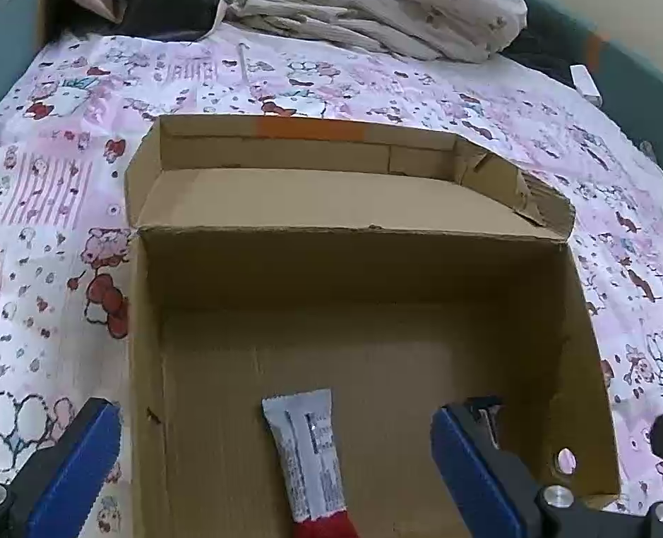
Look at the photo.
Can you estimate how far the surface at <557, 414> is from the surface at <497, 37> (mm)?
~1001 mm
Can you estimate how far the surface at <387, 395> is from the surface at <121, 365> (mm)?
~194 mm
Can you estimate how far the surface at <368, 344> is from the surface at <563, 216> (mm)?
~176 mm
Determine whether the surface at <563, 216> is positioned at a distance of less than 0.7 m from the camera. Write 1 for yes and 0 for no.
1
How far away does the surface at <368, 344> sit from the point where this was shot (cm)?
It's about 31.1 cm away.
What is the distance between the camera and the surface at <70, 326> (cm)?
I'd estimate 29.1 cm.
